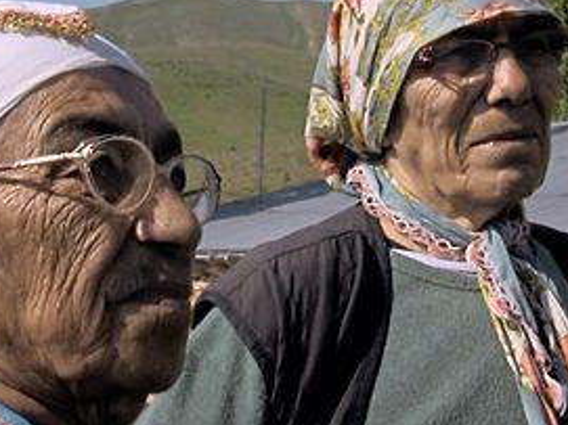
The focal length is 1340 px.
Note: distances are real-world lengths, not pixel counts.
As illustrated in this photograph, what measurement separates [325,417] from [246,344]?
0.17 metres

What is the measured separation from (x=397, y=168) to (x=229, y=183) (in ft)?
134

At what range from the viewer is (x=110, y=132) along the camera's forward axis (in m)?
1.43

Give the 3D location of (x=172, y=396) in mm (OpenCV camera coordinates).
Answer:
(-172, 287, 2096)

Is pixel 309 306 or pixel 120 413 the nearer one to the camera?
pixel 120 413

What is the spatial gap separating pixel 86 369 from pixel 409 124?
1.07 m

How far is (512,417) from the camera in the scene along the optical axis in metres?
2.15

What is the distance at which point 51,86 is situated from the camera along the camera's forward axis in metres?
1.41

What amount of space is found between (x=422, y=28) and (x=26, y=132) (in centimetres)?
103

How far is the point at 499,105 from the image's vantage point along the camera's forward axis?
2267 mm

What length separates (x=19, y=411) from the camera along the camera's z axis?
1387 millimetres

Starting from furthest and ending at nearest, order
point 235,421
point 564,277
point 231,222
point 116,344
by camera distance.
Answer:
point 231,222, point 564,277, point 235,421, point 116,344

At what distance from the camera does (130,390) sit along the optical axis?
141cm

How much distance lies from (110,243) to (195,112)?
67.2m

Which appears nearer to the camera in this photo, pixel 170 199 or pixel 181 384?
pixel 170 199

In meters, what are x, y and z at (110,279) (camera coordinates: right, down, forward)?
(-0.18, 0.07, 1.38)

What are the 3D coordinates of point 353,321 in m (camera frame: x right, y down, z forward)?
(0.11, 0.18, 2.16)

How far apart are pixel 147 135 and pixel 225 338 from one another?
69cm

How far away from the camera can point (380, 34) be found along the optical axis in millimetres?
2324

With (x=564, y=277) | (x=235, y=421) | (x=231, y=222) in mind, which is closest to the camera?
(x=235, y=421)

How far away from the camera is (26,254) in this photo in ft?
4.50

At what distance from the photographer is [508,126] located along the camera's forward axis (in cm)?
227
